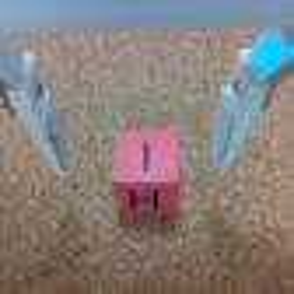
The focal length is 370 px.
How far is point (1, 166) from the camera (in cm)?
23.9
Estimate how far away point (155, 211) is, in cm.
21.4
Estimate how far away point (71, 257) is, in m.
0.20
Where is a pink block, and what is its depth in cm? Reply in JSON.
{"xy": [145, 176], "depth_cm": 19.2}
